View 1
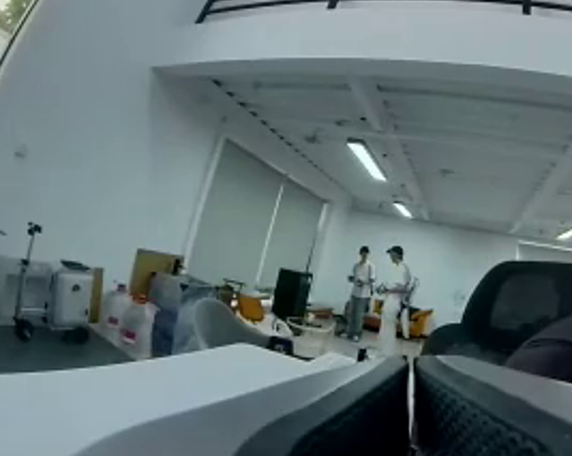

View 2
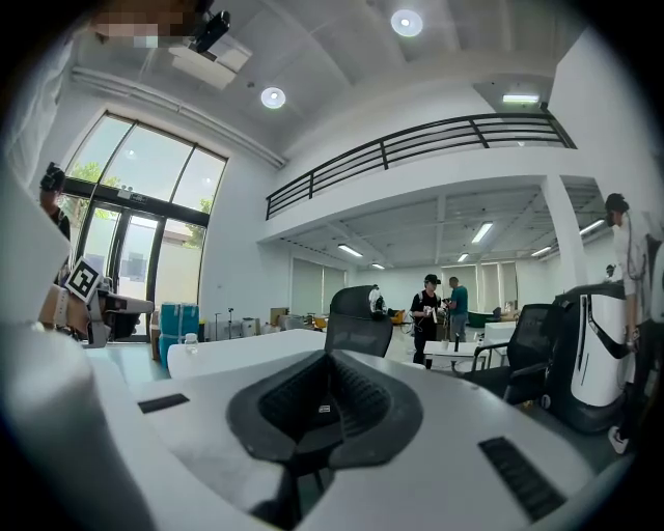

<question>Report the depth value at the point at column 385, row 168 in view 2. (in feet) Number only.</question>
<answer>6.7</answer>
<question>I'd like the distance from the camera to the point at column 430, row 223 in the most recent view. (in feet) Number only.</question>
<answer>8.6</answer>
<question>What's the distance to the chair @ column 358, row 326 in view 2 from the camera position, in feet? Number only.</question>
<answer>2.5</answer>
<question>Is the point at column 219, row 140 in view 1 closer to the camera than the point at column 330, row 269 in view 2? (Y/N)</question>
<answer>Y</answer>
